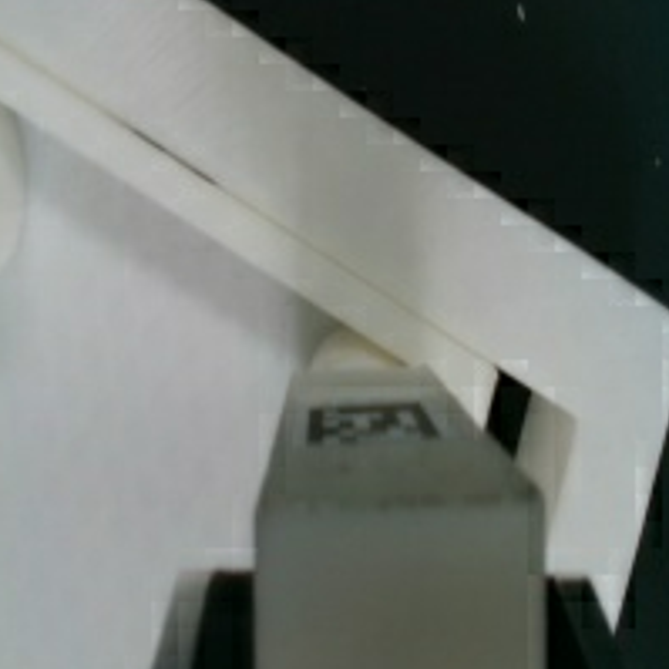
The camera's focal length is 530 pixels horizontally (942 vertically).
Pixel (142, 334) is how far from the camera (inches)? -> 5.8 inches.
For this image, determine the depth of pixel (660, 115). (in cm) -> 13.9 centimetres.
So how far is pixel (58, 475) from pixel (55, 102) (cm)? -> 6.4 centimetres.
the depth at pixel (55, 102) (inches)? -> 4.6 inches.
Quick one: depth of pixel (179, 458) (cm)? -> 14.9 centimetres.
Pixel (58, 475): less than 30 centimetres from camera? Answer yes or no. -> Yes.
